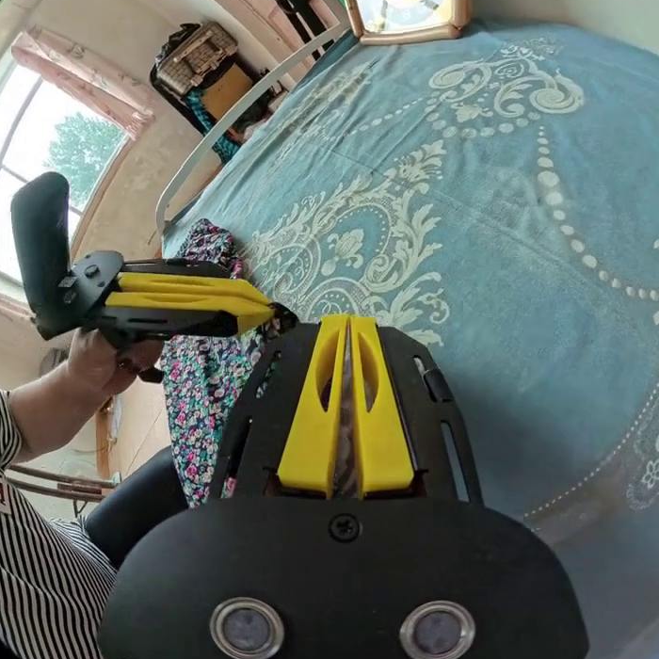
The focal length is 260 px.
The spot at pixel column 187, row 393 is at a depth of 37.4cm.
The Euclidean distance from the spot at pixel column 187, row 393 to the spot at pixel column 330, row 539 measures 40.2cm.
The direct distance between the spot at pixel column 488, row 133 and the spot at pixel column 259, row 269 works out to 36.4cm.
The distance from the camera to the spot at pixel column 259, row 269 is 38.8cm.
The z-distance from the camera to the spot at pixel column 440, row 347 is 20.3cm.
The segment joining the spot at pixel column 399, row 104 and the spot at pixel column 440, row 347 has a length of 41.3cm.
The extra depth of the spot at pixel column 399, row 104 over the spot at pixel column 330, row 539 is 29.4cm.
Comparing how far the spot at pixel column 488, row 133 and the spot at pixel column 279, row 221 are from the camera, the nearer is the spot at pixel column 488, row 133.
